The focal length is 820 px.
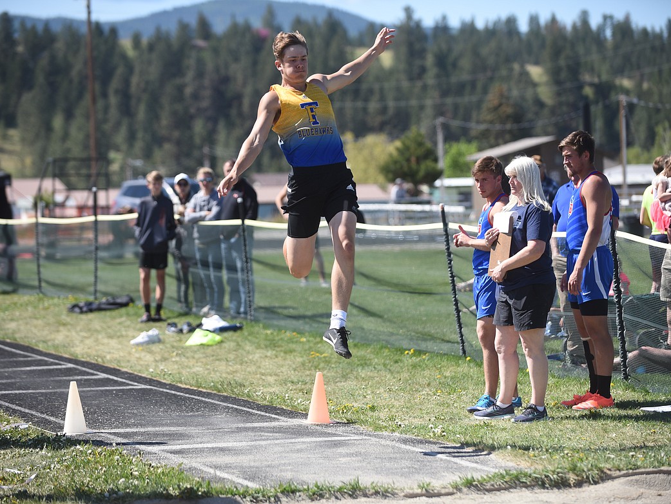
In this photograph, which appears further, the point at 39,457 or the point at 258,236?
the point at 258,236

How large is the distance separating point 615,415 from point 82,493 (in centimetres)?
409

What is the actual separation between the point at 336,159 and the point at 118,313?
28.2 ft

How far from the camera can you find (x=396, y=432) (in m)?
6.46

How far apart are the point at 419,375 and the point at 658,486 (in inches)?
157

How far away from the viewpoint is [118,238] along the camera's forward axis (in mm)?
15713

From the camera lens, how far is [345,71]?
697 centimetres

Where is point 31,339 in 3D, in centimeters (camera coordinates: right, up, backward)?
(-455, -131, -1230)

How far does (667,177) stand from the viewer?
8.43 m

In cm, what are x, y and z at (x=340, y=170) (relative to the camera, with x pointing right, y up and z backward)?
(4, 65, -665)

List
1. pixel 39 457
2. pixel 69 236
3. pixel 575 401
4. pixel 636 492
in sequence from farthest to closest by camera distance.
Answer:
pixel 69 236 → pixel 575 401 → pixel 39 457 → pixel 636 492

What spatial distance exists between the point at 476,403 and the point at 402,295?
3.12 metres

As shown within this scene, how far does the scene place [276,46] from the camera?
21.3 ft

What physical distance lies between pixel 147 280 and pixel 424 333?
5111 millimetres

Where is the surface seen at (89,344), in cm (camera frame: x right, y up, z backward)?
(-354, -132, -1181)

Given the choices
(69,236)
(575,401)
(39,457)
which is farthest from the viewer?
(69,236)

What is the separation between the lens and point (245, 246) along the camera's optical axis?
39.5 ft

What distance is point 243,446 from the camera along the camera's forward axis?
6.01m

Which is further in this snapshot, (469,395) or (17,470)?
(469,395)

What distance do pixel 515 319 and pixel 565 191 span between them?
5.25 feet

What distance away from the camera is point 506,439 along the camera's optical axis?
19.6 feet

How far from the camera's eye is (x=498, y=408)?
22.2 feet

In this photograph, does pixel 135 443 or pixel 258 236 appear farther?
pixel 258 236
